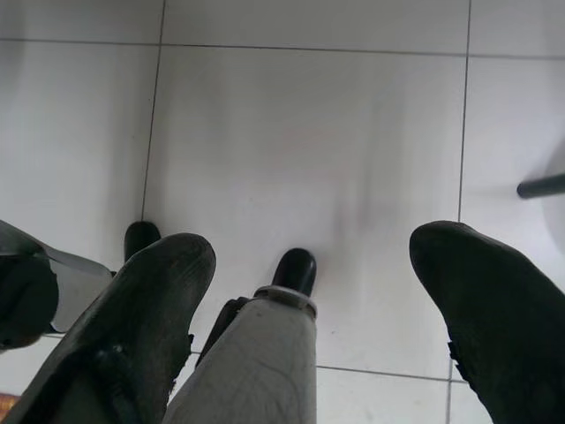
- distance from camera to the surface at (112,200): 644 mm
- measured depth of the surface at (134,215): 638 mm
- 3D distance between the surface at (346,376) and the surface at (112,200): 516 mm
